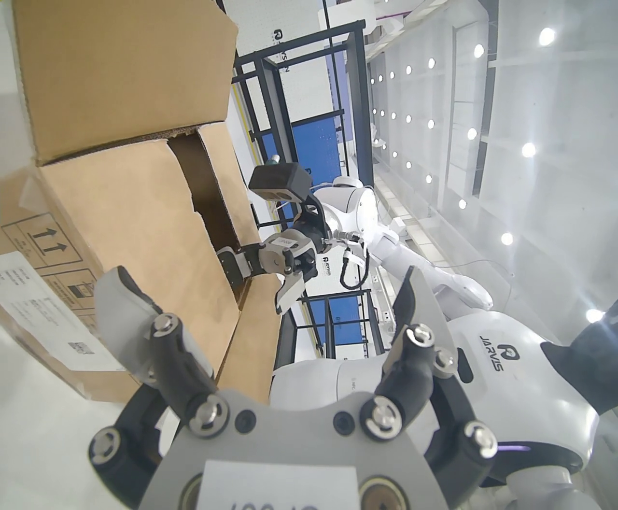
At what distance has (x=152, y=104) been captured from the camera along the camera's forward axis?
0.547ft

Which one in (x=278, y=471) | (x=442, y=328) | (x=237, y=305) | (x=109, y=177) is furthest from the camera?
(x=237, y=305)

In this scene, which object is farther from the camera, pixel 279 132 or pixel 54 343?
pixel 279 132

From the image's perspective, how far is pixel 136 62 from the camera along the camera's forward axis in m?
0.139

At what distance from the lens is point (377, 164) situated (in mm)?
7760

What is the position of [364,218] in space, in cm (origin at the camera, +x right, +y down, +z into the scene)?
(11.4, -6.8, 38.1)

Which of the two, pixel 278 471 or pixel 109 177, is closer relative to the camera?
pixel 278 471

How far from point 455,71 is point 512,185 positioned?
312.4cm

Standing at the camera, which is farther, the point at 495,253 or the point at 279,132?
the point at 495,253

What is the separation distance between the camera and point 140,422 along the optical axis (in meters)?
0.073

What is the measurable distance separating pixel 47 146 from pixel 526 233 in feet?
20.251

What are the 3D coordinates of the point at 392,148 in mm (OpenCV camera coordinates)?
(3232, -3662, 7533)

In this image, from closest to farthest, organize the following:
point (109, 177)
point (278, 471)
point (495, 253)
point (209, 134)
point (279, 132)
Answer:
point (278, 471) < point (109, 177) < point (209, 134) < point (279, 132) < point (495, 253)

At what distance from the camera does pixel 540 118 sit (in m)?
3.635

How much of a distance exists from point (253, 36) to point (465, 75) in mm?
5456

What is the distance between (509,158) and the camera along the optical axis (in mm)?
4394

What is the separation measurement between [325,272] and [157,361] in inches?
139.58

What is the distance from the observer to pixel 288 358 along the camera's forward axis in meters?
1.659

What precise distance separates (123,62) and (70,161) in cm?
6.9

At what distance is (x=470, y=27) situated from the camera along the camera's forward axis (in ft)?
14.585

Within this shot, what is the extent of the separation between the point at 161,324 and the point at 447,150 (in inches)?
296.07

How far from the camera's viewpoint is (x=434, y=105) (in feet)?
19.112

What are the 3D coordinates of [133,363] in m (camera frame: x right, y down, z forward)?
(-0.055, 0.036, 0.076)
